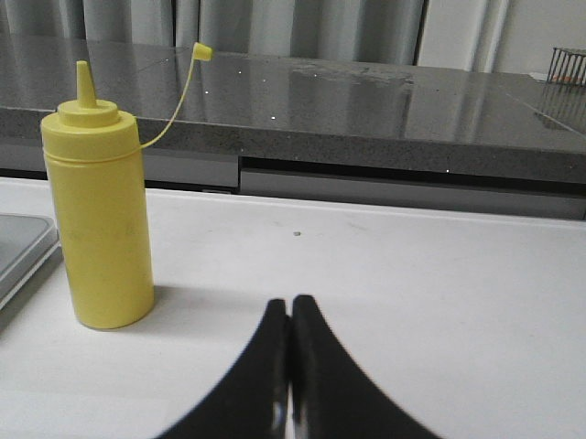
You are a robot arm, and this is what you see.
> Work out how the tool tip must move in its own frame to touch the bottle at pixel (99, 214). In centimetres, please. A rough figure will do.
Left 14 cm, down 4 cm, forward 19 cm.
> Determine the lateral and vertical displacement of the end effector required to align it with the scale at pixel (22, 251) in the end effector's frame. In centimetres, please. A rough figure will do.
Left 23 cm, down 10 cm.
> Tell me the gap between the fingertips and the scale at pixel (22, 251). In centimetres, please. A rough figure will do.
35 cm.
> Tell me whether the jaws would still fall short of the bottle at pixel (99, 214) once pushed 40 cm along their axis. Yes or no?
No.
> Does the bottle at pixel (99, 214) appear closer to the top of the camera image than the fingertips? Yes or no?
Yes.
